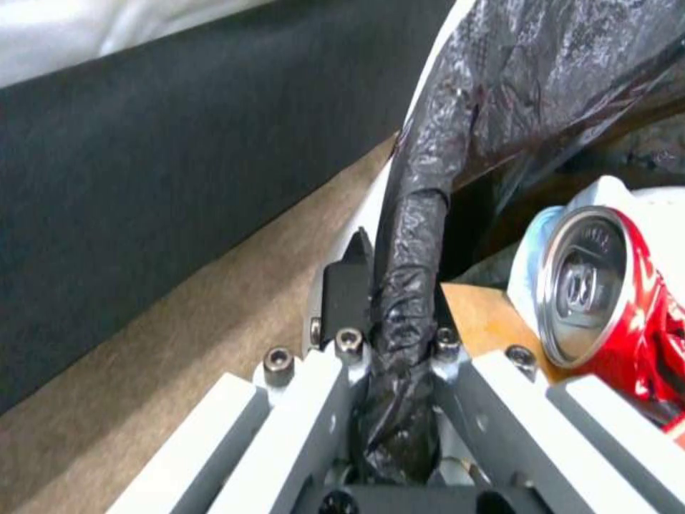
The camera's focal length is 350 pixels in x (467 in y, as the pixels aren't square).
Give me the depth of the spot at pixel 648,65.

Close to 136mm.

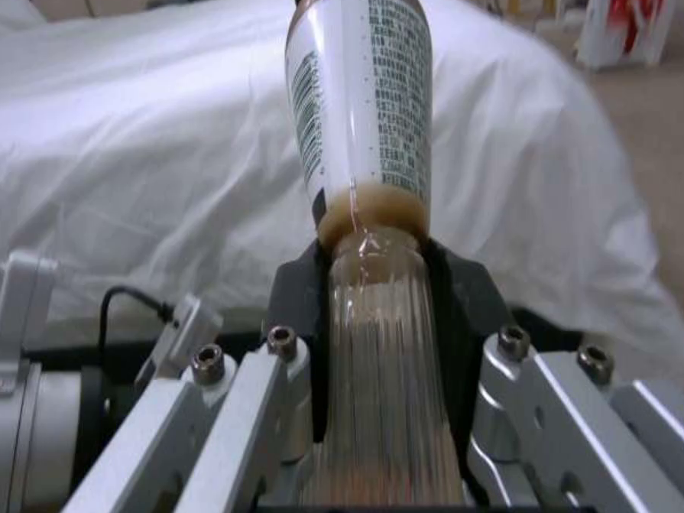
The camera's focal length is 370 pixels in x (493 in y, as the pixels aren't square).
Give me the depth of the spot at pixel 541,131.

Close to 332mm.

